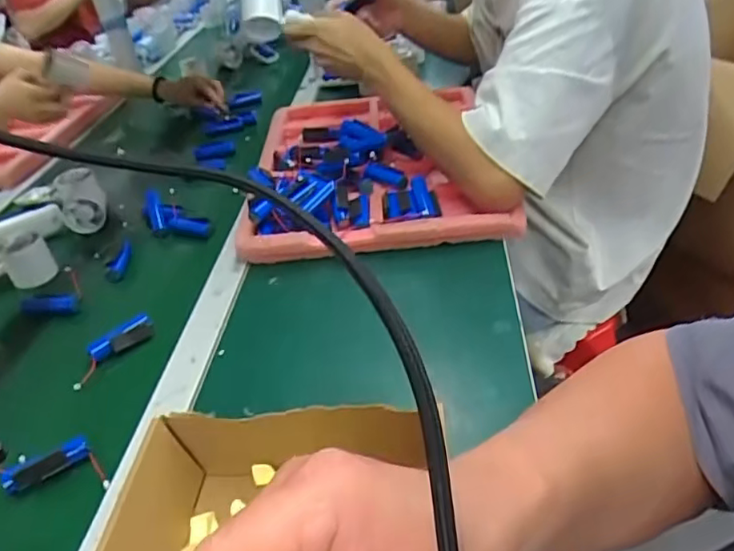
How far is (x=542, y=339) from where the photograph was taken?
0.897 meters

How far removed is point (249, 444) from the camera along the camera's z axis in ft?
1.418

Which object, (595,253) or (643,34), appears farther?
(595,253)

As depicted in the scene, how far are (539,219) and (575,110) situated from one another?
0.204 m

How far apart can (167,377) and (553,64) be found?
49.8 centimetres

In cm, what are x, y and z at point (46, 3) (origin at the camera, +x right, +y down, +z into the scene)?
(-96.7, -81.9, 180.3)

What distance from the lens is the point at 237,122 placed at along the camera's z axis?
1035mm

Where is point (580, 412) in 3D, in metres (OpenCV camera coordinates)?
(0.102, 0.066, 0.286)

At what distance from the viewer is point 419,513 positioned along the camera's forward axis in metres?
0.182

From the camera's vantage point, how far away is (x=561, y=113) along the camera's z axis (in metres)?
0.634

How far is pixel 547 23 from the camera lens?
2.068 feet

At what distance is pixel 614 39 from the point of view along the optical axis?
648 mm

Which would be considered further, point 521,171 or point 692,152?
point 692,152

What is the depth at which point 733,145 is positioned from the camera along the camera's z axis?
0.889 meters

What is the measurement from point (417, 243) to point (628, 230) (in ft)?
1.084

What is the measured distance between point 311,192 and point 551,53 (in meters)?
0.304

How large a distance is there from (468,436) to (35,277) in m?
0.552

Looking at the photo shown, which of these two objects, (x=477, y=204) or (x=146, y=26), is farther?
(x=146, y=26)

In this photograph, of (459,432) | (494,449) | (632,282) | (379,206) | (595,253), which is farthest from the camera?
(632,282)

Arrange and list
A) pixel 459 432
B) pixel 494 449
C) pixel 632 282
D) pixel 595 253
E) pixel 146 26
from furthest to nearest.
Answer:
pixel 146 26 > pixel 632 282 > pixel 595 253 > pixel 459 432 > pixel 494 449

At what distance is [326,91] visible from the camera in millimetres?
1182

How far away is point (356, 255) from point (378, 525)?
50.7cm

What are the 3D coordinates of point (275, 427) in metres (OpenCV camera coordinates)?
(-0.064, 0.107, 0.421)
